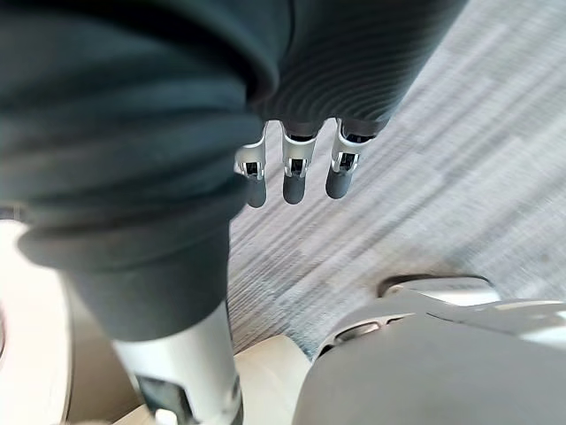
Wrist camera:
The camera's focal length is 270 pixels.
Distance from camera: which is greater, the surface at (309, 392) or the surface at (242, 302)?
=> The surface at (242, 302).
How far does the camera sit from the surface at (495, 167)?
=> 0.519 m.
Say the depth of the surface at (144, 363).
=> 0.065 m.
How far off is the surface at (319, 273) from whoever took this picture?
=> 0.600 m.
